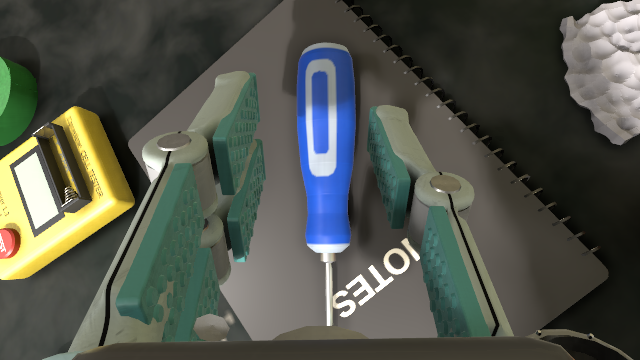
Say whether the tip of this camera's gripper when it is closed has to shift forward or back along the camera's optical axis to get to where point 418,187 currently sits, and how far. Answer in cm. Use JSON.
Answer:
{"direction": "back", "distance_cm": 3.3}

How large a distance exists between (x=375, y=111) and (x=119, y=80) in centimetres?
19.7

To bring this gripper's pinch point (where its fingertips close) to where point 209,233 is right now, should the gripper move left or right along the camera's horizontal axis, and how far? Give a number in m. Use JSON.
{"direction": "left", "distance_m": 0.028}

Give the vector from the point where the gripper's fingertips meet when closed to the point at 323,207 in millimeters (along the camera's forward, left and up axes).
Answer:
(45, -3, -22)

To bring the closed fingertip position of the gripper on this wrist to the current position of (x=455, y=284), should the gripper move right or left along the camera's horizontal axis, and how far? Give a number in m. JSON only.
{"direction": "right", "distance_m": 0.028}

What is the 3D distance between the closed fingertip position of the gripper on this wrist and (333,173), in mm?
46

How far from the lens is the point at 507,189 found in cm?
17.8

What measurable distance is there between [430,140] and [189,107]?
0.14 m

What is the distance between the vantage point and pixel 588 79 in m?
0.18

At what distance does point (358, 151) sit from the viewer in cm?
19.8

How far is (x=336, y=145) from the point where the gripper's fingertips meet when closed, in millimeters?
47

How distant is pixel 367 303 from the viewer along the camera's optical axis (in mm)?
185

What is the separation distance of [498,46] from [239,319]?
194 mm

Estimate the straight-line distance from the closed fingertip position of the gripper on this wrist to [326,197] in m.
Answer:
0.05

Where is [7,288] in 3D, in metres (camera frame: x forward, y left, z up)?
(0.252, 0.203, -0.071)

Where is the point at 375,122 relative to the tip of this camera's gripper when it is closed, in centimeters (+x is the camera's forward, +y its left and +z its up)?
(0.1, -2.1, 1.1)

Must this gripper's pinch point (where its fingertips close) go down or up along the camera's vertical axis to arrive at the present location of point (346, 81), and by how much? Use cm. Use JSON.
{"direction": "up", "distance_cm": 3.7}

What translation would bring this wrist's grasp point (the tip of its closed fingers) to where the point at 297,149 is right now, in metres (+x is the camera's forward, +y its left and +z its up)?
(0.073, 0.010, 0.007)

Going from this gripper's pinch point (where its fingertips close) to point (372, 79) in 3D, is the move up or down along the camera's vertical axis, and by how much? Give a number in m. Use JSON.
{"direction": "up", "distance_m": 0.043}

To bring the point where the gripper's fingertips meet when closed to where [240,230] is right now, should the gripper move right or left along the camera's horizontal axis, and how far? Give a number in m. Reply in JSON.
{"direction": "left", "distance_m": 0.021}
